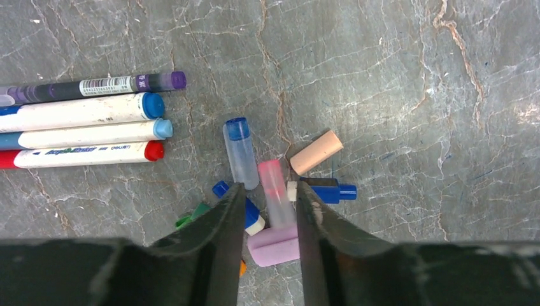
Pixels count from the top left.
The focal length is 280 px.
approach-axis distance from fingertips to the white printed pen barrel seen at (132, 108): 33 mm
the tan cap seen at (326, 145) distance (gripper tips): 40 mm
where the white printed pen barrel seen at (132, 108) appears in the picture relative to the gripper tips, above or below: above
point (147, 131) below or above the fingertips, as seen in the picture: above
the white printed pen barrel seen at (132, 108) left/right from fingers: 75 mm left
